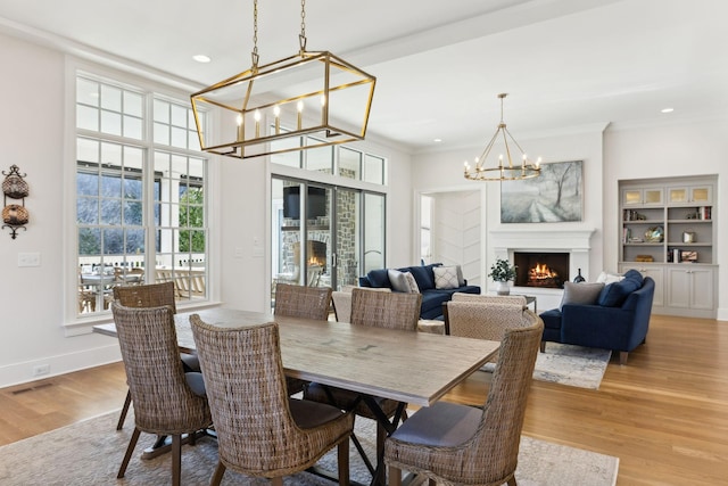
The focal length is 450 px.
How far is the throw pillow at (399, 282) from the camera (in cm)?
594.5
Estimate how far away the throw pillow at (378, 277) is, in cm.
603.5
